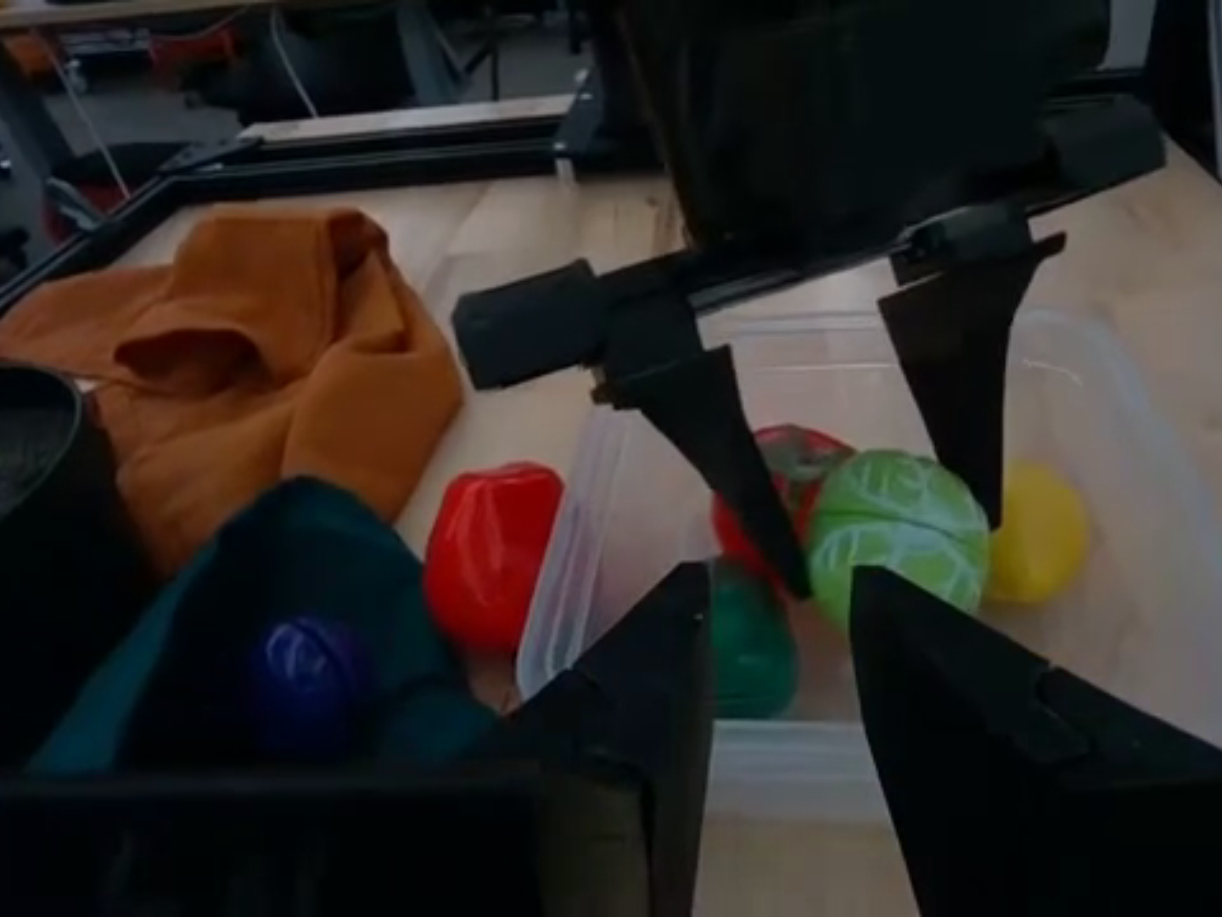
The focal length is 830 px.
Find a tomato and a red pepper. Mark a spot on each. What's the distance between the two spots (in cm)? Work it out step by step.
Tomato: pixel (800, 454), depth ~ 26.1 cm
Red pepper: pixel (495, 518), depth ~ 25.4 cm
Offset in the image plane ~ 9.7 cm
Depth offset = 26.1 - 25.4 = 0.7 cm
Straight-line distance = sqrt(offset in the image plane**2 + depth offset**2) = sqrt(9.7**2 + 0.7**2) = 9.7 cm
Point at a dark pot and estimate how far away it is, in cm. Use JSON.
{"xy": [21, 576], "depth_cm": 21.1}
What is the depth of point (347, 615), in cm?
26.1
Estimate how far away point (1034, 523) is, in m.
0.25
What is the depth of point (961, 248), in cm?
20.2
